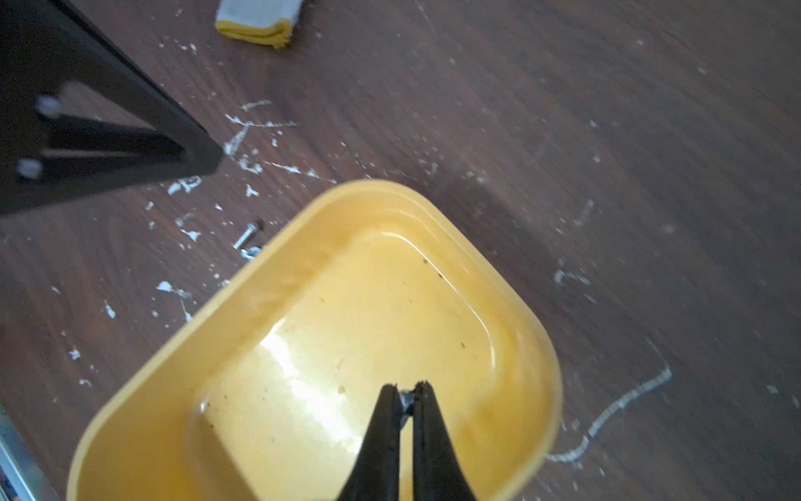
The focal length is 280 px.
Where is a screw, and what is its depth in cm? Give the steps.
Position in the image: (251, 230)
Opposite edges: (233, 247), (256, 224)
Span in pixels = sqrt((256 - 233)^2 + (247 - 224)^2) = 33 px
True span: about 2.5 cm
Distance = focal length * true span / span in pixels = 280 * 2.5 / 33 = 21.2 cm
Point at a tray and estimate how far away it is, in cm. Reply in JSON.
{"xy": [368, 299], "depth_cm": 21.0}
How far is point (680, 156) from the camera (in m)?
0.208
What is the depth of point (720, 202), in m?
0.202
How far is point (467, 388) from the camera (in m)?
0.196
